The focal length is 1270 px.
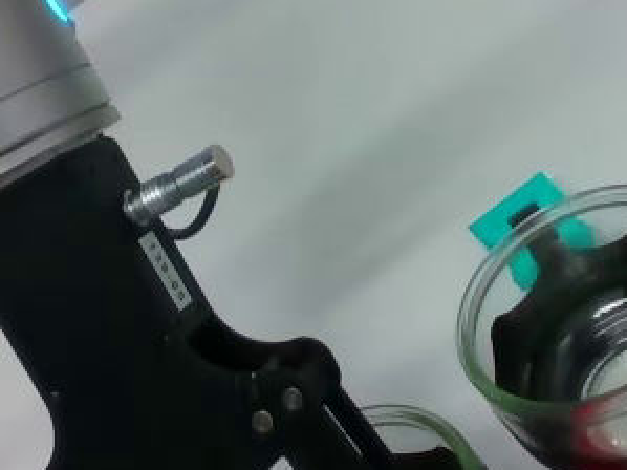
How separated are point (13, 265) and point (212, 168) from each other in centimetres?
5.0

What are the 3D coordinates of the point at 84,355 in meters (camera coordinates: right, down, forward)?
(-0.052, 0.028, 0.294)

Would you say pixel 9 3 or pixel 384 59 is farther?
pixel 384 59

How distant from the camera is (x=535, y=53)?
0.485 m

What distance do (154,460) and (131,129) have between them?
1.109 feet

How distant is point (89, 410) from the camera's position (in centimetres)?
29.7

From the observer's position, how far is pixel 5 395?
535mm

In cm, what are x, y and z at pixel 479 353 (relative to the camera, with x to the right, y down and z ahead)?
(4.7, 3.3, 35.7)

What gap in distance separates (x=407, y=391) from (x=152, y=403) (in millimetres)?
139

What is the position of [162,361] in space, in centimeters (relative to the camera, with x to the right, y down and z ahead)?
(-3.4, 2.9, 29.1)

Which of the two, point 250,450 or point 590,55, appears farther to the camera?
point 590,55

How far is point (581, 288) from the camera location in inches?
14.60

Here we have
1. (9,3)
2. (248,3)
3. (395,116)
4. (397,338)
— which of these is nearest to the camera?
(9,3)

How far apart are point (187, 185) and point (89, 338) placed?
4.1cm

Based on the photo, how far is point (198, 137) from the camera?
0.577 metres

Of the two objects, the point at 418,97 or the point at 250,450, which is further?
the point at 418,97

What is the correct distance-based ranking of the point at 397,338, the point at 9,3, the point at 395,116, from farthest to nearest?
the point at 395,116 → the point at 397,338 → the point at 9,3

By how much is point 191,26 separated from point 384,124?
17.7cm

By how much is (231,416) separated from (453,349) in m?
0.138

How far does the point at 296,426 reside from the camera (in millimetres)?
294

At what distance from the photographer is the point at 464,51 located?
510 millimetres

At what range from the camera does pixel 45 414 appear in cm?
51.2

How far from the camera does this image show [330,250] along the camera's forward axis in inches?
18.82
